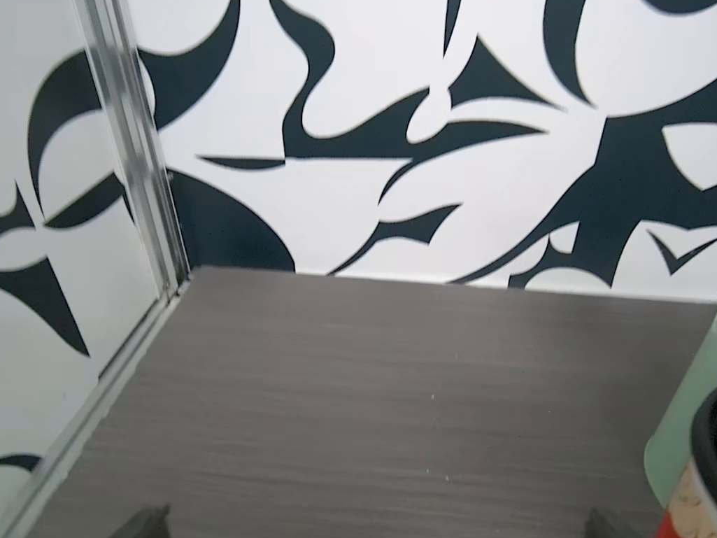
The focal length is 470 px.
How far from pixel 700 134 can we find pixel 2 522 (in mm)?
653

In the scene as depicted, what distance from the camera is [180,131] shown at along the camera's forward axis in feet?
1.651

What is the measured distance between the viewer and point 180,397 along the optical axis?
0.401 m

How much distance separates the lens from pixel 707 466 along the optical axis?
0.159 metres

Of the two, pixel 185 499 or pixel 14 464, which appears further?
pixel 14 464

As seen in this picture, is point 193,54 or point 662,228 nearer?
point 193,54

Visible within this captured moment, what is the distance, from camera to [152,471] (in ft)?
1.132

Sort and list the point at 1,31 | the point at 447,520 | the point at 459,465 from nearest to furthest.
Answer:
the point at 447,520 → the point at 459,465 → the point at 1,31

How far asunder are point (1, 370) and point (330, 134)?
14.09 inches

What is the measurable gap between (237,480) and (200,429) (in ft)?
0.188

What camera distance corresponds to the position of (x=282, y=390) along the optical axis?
0.409m

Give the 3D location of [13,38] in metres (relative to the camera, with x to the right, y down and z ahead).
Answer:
(-0.282, -0.176, 0.390)

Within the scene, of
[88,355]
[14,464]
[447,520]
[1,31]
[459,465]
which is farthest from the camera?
[88,355]

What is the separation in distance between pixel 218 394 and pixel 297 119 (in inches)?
10.42

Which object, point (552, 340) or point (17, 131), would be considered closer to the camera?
point (17, 131)

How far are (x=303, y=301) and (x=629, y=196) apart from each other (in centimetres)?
36.3

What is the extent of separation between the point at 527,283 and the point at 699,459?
1.325 ft

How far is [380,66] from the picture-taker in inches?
17.88

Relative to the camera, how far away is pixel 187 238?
1.865ft

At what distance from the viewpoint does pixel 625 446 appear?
1.201 ft

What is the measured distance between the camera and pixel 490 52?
0.440 m

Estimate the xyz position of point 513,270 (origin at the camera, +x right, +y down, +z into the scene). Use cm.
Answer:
(18.3, 0.2, 54.9)

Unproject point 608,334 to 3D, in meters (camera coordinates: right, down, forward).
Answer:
(0.254, 0.062, 0.472)
